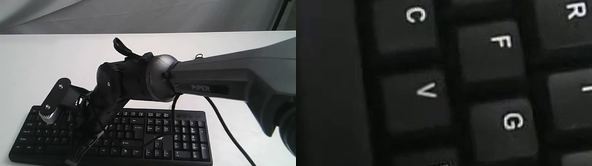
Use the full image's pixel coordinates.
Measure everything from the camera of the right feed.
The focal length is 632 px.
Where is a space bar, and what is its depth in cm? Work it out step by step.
Location: (322, 89)
Opposite edges: (298, 140), (369, 133)
Size in pixels = √((369 − 298)² + (140 − 133)²) = 71 px
Real size ≈ 1.7 cm
Distance from the camera = focal length × real size ÷ size in pixels = 632 × 1.7 ÷ 71 = 15.1 cm
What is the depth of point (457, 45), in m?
0.149
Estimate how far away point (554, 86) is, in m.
0.147
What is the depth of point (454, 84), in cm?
14.9
